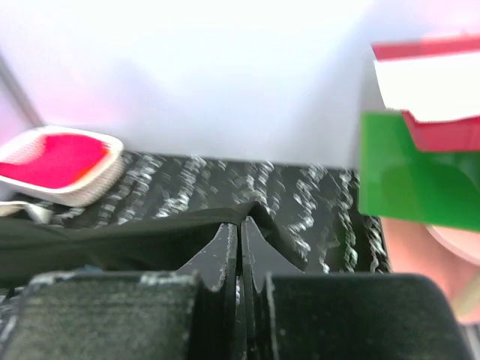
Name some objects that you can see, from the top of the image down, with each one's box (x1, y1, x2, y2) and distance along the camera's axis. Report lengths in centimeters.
1. green plastic sheet: [359, 112, 480, 231]; 50.0 cm
2. white wicker basket: [0, 126, 124, 207]; 88.5 cm
3. red cloth: [0, 134, 108, 189]; 86.0 cm
4. pink plastic container: [381, 218, 480, 324]; 56.7 cm

